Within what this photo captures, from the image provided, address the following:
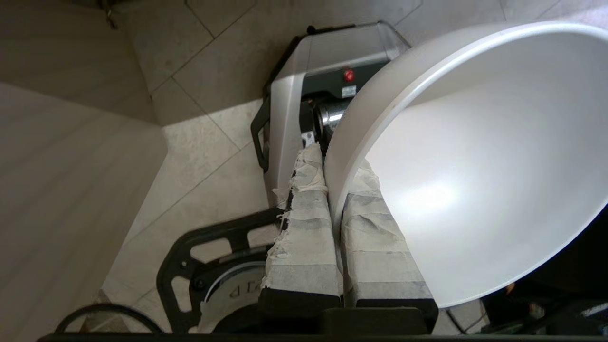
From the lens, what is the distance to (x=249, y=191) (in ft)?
3.891

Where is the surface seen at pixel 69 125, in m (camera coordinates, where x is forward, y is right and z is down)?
(0.498, -0.381, -0.081)

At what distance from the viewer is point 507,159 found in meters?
0.128

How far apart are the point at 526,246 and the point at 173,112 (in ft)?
3.523

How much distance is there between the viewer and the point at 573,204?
0.113 metres

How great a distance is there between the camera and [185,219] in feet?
3.852

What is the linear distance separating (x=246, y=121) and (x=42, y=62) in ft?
2.148

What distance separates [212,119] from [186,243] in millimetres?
848

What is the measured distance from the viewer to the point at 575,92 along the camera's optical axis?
97mm

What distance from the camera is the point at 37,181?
40.3 cm

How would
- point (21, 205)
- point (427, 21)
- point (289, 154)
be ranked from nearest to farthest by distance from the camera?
point (21, 205)
point (289, 154)
point (427, 21)

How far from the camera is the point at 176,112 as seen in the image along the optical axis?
1032 mm

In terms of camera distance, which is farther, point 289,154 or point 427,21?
point 427,21

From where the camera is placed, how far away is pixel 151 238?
1.175 meters

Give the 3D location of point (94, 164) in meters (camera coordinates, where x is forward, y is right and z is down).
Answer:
(0.551, -0.376, -0.019)

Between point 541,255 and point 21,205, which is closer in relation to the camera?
point 541,255

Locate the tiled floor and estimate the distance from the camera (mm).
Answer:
[200, 156], 1103 mm

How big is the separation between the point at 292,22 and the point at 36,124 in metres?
0.797

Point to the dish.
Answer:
(474, 166)
